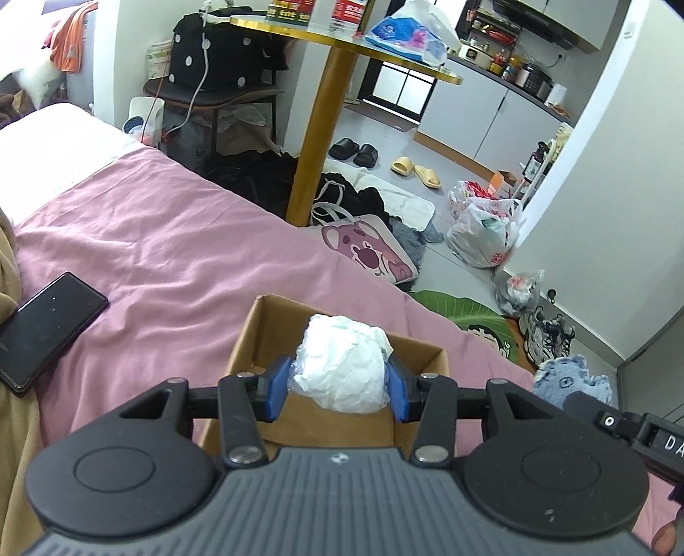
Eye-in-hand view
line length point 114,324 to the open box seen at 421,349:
29.5 cm
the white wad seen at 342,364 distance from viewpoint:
12.5 cm
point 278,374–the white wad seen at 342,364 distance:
2.6 cm
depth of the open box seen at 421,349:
24.4 cm
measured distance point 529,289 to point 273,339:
114.4 cm
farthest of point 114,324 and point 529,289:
point 529,289
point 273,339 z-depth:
25.7 cm
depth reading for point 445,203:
161.4 cm
